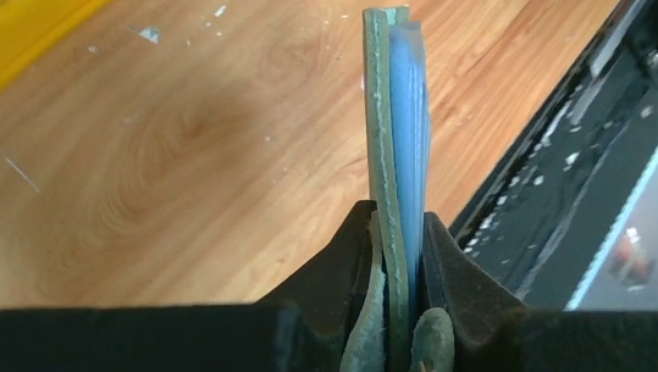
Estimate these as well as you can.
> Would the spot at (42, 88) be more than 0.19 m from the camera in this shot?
Yep
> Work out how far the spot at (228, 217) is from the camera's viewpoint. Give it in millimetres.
319 mm
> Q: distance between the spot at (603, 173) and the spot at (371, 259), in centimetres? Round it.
41 cm
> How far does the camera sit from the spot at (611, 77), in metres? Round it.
0.44 m
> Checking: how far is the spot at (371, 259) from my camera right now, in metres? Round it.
0.11 m
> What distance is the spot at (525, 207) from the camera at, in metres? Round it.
0.41 m
